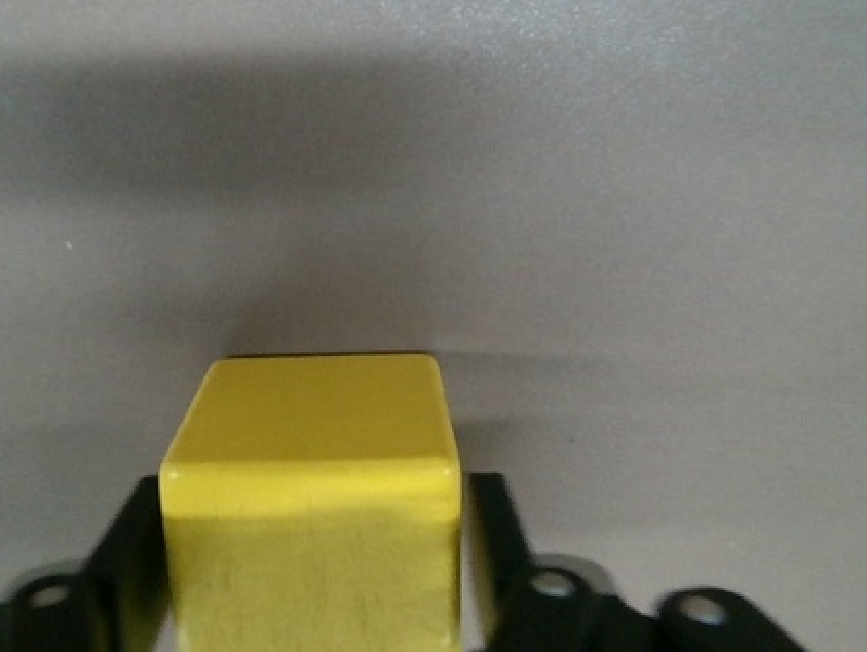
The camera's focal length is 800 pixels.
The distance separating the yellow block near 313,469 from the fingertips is 0.040 metres.
